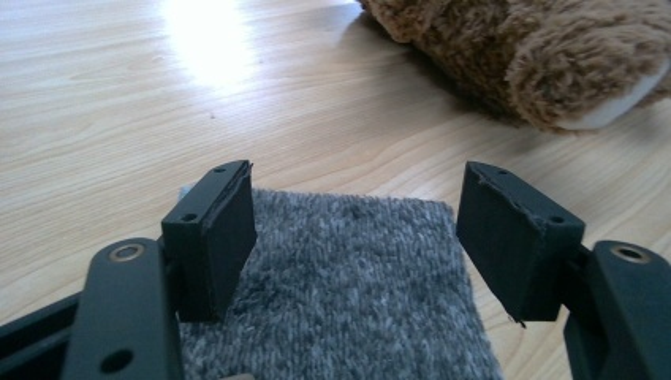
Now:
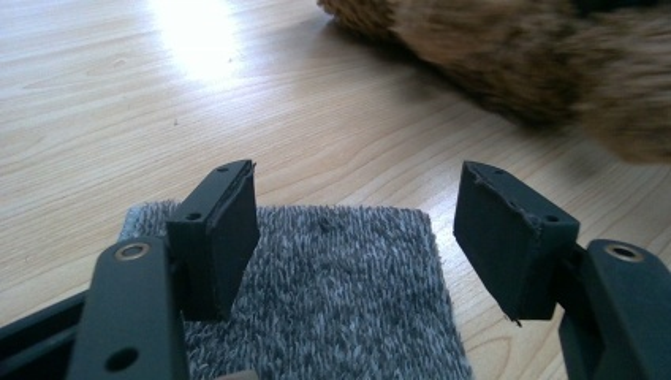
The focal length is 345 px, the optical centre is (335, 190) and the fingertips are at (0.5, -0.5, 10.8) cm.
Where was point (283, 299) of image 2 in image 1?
[321, 273]
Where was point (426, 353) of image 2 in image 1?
[449, 328]
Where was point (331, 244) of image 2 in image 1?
[362, 229]
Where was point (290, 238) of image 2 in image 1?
[326, 221]
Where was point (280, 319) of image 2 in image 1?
[319, 291]
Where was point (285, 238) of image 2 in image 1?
[322, 220]
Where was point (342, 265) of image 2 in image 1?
[373, 247]
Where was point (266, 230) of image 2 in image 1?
[305, 213]
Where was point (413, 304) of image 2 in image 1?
[438, 284]
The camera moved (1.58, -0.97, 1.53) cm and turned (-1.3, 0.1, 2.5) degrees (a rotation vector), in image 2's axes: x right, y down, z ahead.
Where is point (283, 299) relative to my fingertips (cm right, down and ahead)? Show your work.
In image 1: (321, 273)
Lens distortion: small
With the camera's turn undone = (321, 273) rotated by (1.3, -0.1, -2.5) degrees = (324, 265)
Shift in x = 324 - 283 = 41 px
Pixels from centre = 324 - 335 = -11 px
Depth = (focal length * move right - pixels from centre * move ahead) / shift = (345 * 1.58 - (-11) * 1.53) / 41 = (545.1 - (-16.83)) / 41 = 561.93 / 41 = 13.7 cm
Right of the camera = (x - centre x) * depth / focal length = (283 - 335) * 13.7 / 345 = -2.1 cm
Down from the camera = (y - centre y) * depth / focal length = (299 - 190) * 13.7 / 345 = 4.3 cm
From the fingertips = (right, down, depth) - fingertips = (-2.1, 4.3, 13.7) - (0.5, -0.5, 10.8) = (-2.6, 4.8, 2.9) cm
Between the fingers? no
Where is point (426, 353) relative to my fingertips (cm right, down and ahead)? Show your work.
In image 1: (449, 328)
Lens distortion: small
With the camera's turn undone = (449, 328) rotated by (1.3, -0.1, -2.5) degrees = (453, 314)
Shift in y = 314 - 353 = -39 px
Pixels from centre = 314 - 190 = 124 px
Depth = (focal length * move down - pixels from centre * move ahead) / shift = (345 * (-0.97) - 124 * 1.53) / (-39) = (-334.65 - 189.72) / (-39) = -524.37 / (-39) = 13.4 cm
Right of the camera = (x - centre x) * depth / focal length = (426 - 335) * 13.4 / 345 = 3.5 cm
Down from the camera = (y - centre y) * depth / focal length = (353 - 190) * 13.4 / 345 = 6.3 cm
From the fingertips = (right, down, depth) - fingertips = (3.5, 6.3, 13.4) - (0.5, -0.5, 10.8) = (3.0, 6.8, 2.6) cm
Between the fingers? no
